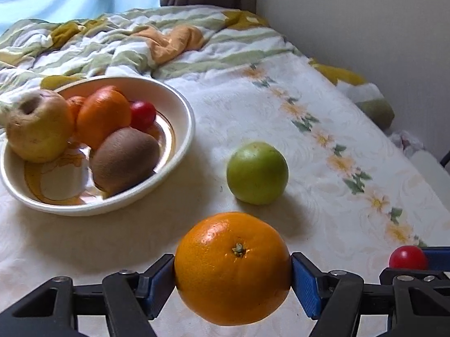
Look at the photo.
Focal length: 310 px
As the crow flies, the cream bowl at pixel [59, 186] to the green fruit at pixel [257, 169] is 17.9 centimetres.
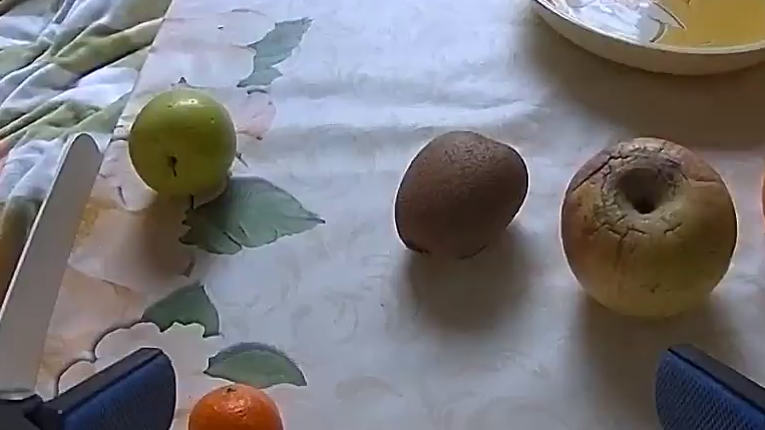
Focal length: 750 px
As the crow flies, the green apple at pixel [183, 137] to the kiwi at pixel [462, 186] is 13.4 centimetres.
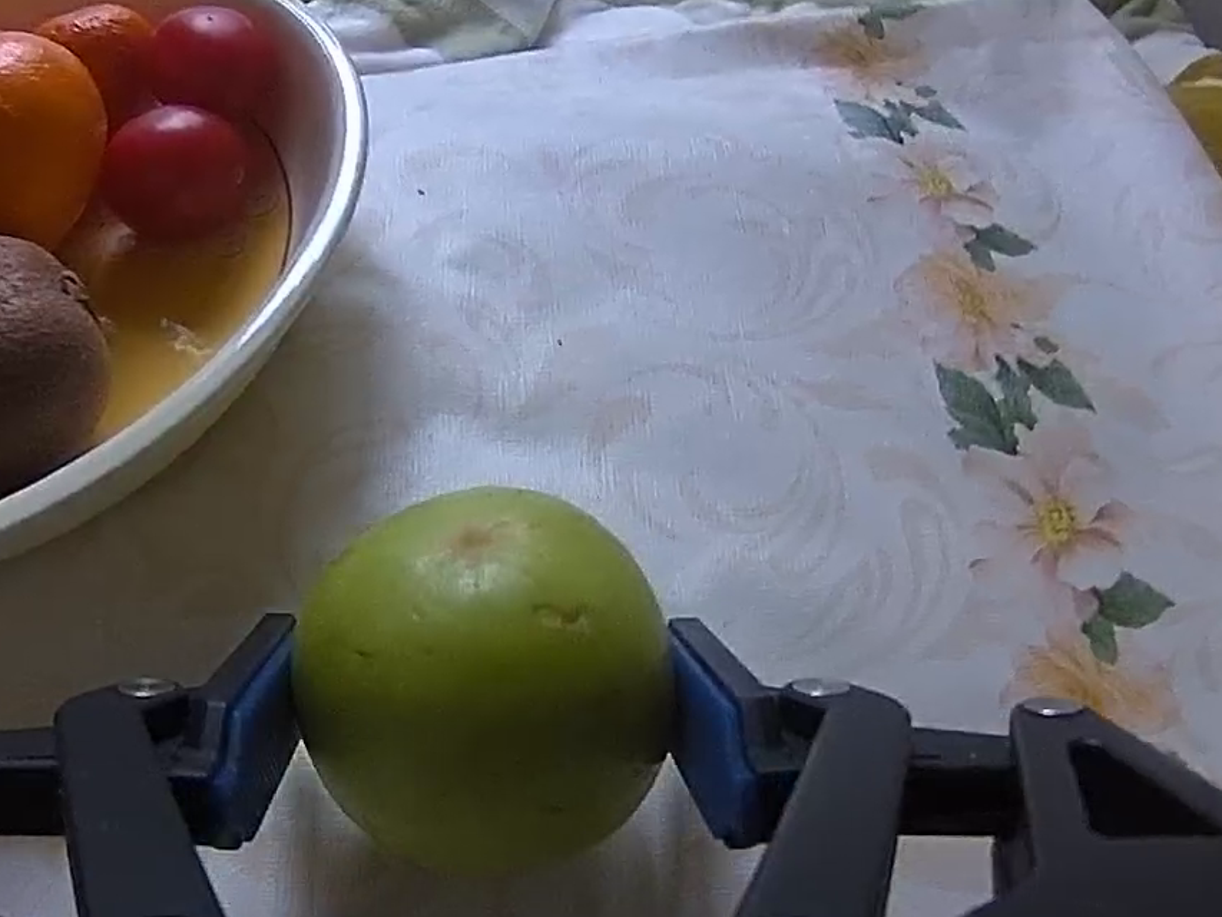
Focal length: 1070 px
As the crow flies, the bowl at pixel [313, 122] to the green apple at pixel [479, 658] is 14.8 centimetres.
